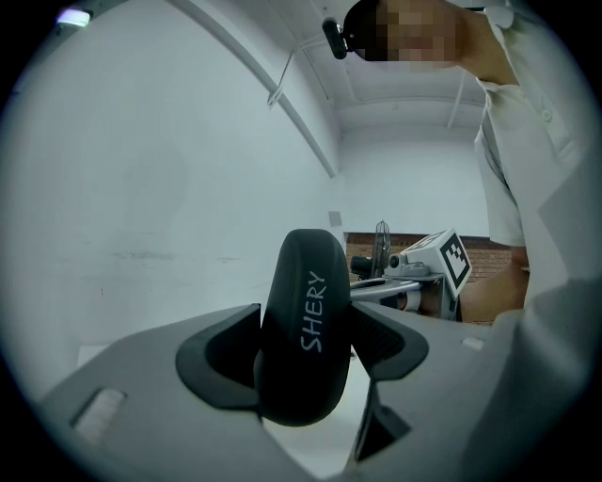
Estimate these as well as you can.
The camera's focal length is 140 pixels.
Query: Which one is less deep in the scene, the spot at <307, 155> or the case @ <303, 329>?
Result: the case @ <303, 329>
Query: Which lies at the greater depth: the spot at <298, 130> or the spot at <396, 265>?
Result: the spot at <298, 130>
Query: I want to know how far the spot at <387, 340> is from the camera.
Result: about 6.6 cm
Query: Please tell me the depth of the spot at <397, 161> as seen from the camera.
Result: about 149.4 cm
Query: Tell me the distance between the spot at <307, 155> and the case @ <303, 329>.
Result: about 133.3 cm
